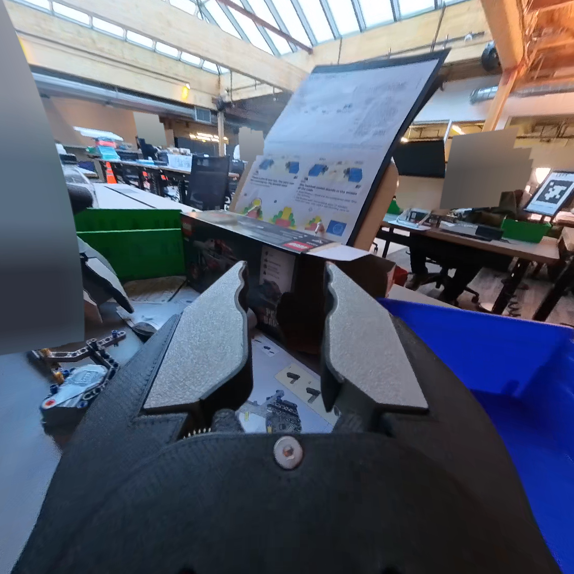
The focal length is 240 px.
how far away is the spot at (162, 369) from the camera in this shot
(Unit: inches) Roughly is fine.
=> Roughly 3 inches from the viewpoint.
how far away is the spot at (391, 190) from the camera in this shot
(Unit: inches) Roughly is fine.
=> Roughly 15 inches from the viewpoint.
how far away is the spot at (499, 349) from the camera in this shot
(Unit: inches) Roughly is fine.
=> Roughly 11 inches from the viewpoint.
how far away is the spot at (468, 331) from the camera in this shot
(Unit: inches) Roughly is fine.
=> Roughly 11 inches from the viewpoint.
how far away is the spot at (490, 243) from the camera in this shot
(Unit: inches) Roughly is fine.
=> Roughly 50 inches from the viewpoint.
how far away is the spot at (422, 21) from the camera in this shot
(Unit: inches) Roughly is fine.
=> Roughly 195 inches from the viewpoint.
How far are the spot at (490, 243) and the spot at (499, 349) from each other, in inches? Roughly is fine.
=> Close to 52 inches.
